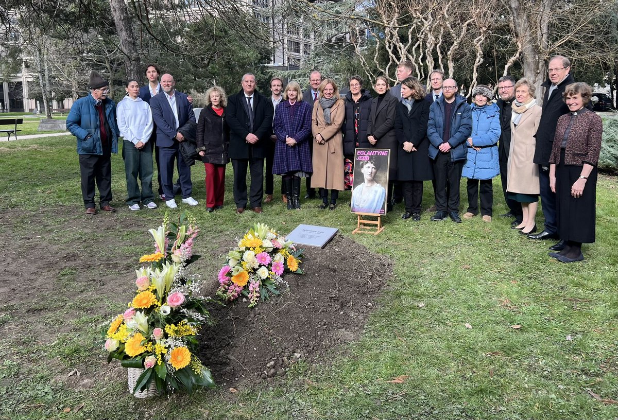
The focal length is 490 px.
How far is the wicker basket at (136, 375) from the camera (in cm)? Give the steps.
Edges: (127, 383), (154, 383)
True span ~ 17.0 cm
Span in the image = 154 - 127 = 27 px
Distance from the camera = focal length * true span / span in the image = 490 * 17.0 / 27 = 308.5 cm
